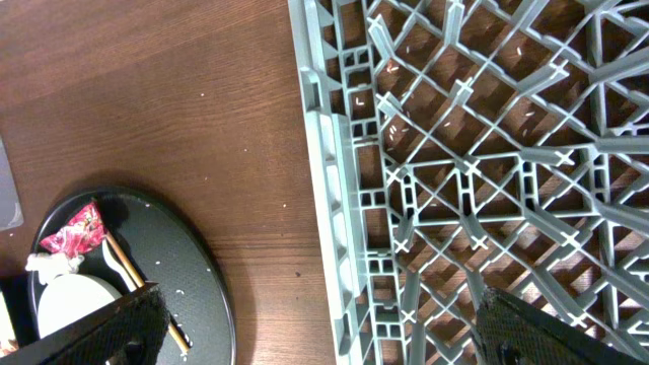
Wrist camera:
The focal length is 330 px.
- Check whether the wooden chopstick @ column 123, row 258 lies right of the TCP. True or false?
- False.
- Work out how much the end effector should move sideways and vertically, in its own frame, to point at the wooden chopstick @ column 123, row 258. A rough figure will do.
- Left 27 centimeters, then down 21 centimeters.
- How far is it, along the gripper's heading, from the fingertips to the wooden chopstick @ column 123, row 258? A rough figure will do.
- 29 centimeters.
